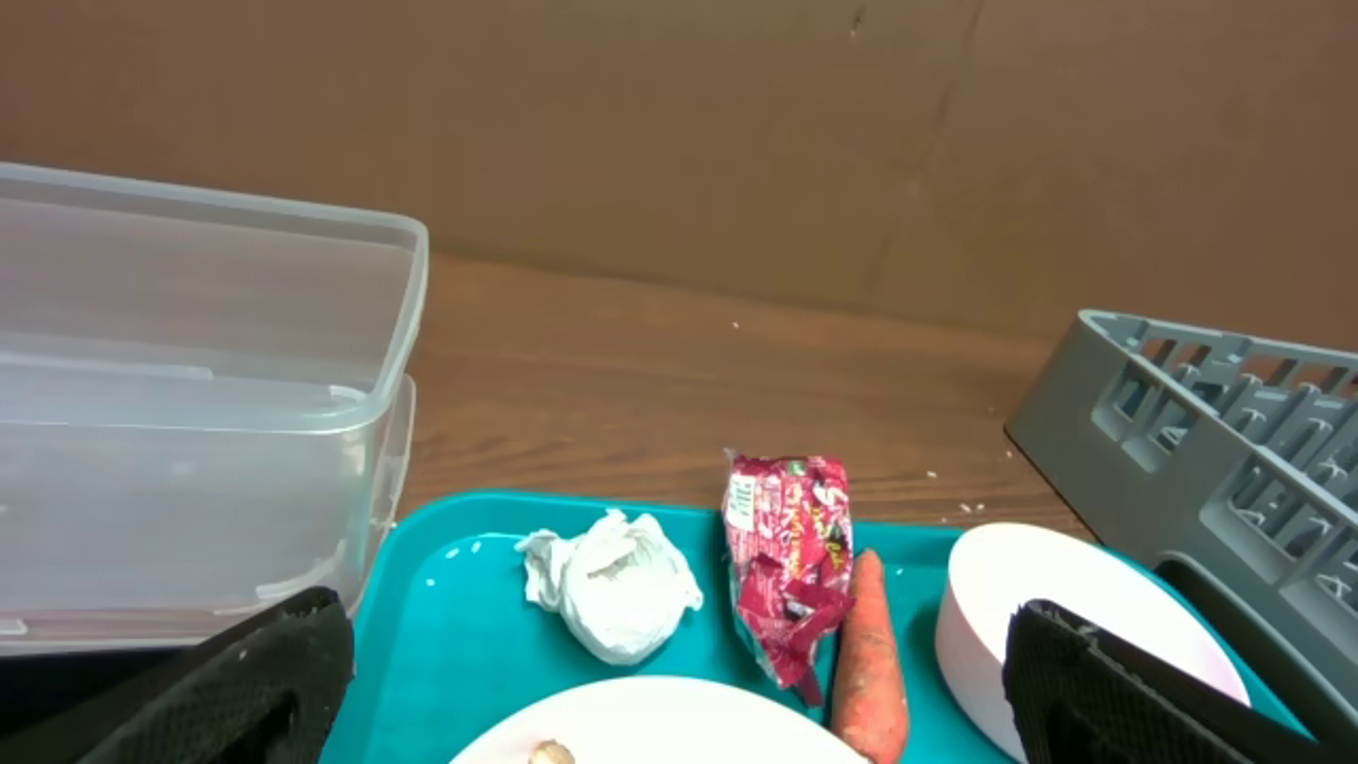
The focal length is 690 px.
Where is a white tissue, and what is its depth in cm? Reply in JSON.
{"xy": [610, 576], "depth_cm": 28.3}
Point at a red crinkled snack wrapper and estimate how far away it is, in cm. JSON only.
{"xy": [786, 508], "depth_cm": 34.3}
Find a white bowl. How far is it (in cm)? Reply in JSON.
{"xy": [1015, 563], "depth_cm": 33.8}
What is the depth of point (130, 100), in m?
0.509
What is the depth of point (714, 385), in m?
0.500
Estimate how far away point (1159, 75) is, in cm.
59.6
